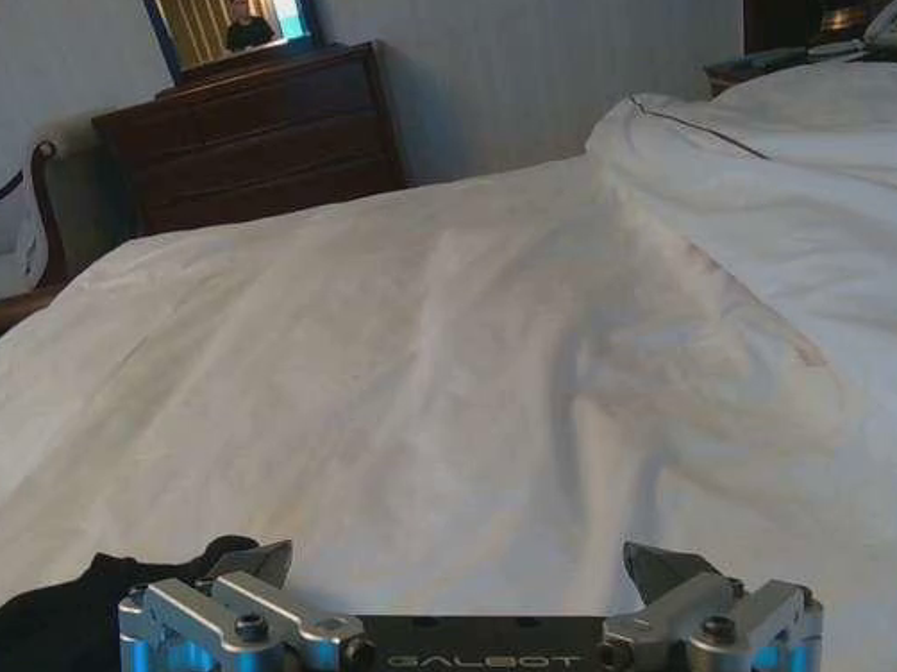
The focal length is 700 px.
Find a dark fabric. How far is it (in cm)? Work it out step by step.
Location: (252, 33)
Opposite edges: (227, 40), (270, 27)
Apparent span = sqrt((270 - 227)^2 + (40 - 27)^2) = 45 px
True span: about 19.7 cm
Depth = focal length * true span / apparent span = 700 * 19.7 / 45 = 306.4 cm
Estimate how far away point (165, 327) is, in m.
0.946
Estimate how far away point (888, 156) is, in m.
0.626
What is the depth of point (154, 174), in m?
2.859
